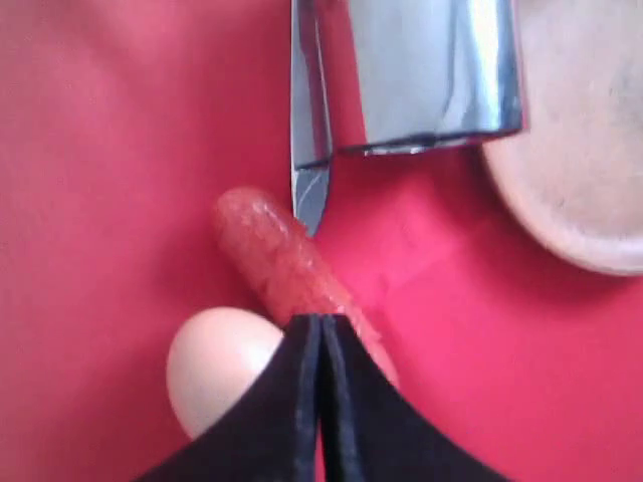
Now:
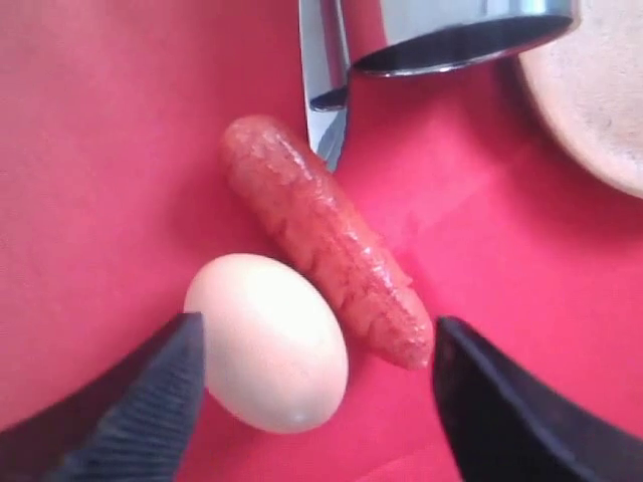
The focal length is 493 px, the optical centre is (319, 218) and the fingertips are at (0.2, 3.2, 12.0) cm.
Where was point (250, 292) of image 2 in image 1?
[233, 347]
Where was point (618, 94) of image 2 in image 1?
[570, 178]
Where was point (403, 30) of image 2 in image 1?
[379, 130]
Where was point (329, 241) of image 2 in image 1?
[306, 300]
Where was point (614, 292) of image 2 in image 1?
[564, 350]
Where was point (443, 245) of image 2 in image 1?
[410, 304]
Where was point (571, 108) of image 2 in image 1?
[527, 189]
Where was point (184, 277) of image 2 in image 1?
[171, 325]
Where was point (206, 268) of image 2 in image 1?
[193, 321]
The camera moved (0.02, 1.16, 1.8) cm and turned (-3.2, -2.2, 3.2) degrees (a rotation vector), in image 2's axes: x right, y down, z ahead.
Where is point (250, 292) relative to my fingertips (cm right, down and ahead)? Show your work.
Match in image 1: (233, 347)
Lens distortion: small
With the camera's turn undone = (233, 347) rotated by (3.2, 2.2, -3.2) degrees = (260, 321)
Disparity in y = 321 − 292 = 29 px
Pixels from centre = 321 − 218 = 103 px
Depth = (focal length × move down − pixels from centre × move ahead) / disparity = (493 × 1.16 − 103 × 1.8) / 29 = (571.88 − 185.4) / 29 = 386.48 / 29 = 13.3 cm
Right of the camera = (x − centre x) × depth / focal length = (250 − 319) × 13.3 / 493 = -1.9 cm
Down from the camera = (y − centre y) × depth / focal length = (292 − 218) × 13.3 / 493 = 2.0 cm
Offset = (right, down, depth) − fingertips = (-1.9, 2.0, 13.3) − (0.2, 3.2, 12.0) = (-2.1, -1.2, 1.3) cm
Is that point where the fingertips would close? no
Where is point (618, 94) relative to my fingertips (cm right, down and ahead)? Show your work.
Match in image 1: (570, 178)
Lens distortion: small
With the camera's turn undone = (570, 178) rotated by (3.2, 2.2, -3.2) degrees = (593, 134)
Disparity in y = 134 − 94 = 40 px
Pixels from centre = 134 − 218 = -84 px
Depth = (focal length × move down − pixels from centre × move ahead) / disparity = (493 × 1.16 − (-84) × 1.8) / 40 = (571.88 − (-151.2)) / 40 = 723.08 / 40 = 18.1 cm
Right of the camera ≈ 10.8 cm
Down from the camera ≈ -4.5 cm
Offset = (right, down, depth) − fingertips = (10.8, -4.5, 18.1) − (0.2, 3.2, 12.0) = (10.6, -7.7, 6.1) cm
Is that point where the fingertips would close? no
